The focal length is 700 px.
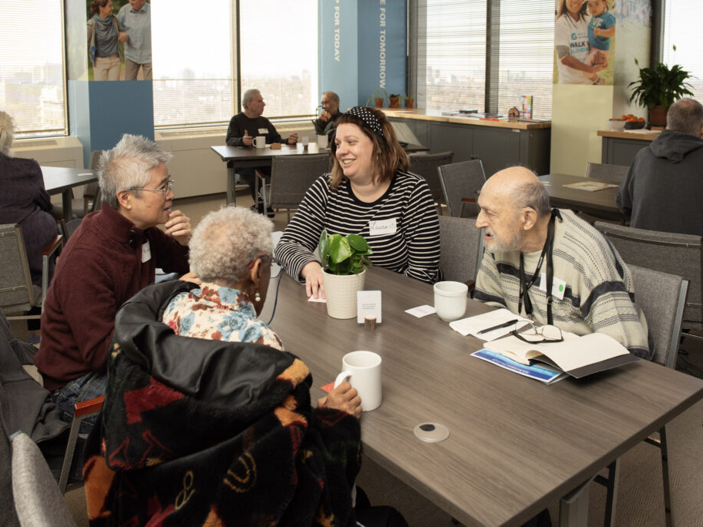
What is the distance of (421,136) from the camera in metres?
9.10

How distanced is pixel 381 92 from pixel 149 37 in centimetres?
350

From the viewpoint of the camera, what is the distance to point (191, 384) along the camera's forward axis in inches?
47.3

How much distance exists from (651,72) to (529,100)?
1.68m

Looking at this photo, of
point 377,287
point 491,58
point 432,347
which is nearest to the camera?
point 432,347

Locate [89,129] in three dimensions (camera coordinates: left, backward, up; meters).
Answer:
(2.79, -7.40, 1.43)

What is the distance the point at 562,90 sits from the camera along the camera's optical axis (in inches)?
300

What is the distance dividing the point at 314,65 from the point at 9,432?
27.9 feet

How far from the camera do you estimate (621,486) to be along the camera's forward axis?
266 cm

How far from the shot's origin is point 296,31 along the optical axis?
9269 mm

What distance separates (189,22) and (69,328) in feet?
23.2

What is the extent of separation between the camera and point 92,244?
2.04 metres

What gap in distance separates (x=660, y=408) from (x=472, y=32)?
26.9ft

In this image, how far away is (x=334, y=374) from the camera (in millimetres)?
1755

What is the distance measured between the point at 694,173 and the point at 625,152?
3.21 metres

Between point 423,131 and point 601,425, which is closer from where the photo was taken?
point 601,425

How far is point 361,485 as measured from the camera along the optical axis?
8.78 feet

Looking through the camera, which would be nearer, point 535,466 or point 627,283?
point 535,466

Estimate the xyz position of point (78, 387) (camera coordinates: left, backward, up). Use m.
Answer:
(0.78, -2.00, -0.36)

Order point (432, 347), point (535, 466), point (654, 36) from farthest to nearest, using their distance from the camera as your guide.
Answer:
point (654, 36)
point (432, 347)
point (535, 466)

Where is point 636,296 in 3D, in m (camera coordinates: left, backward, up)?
(-0.88, -2.19, -0.10)

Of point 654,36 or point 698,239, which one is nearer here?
point 698,239

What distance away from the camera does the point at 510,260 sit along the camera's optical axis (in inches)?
89.2
